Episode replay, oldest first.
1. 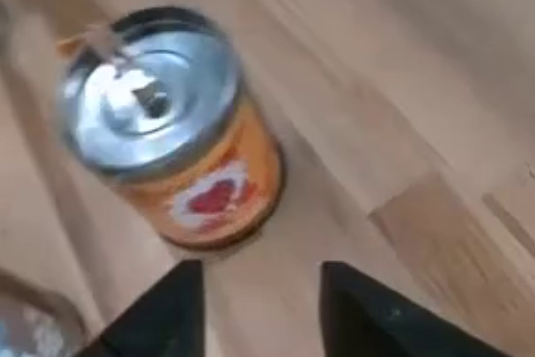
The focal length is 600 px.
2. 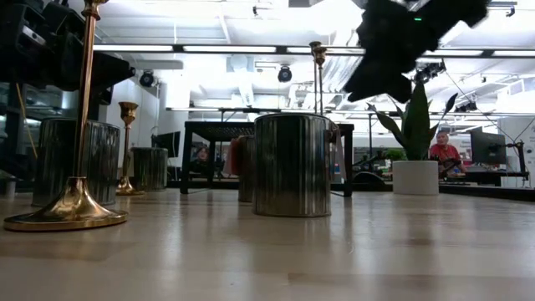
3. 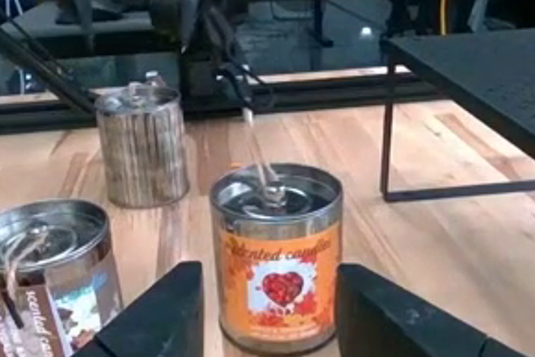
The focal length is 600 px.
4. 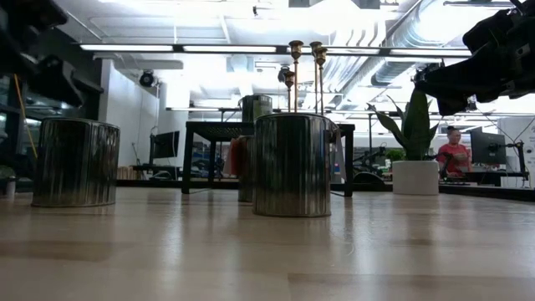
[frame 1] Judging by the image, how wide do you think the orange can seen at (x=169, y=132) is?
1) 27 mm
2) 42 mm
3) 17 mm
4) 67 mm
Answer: 4)
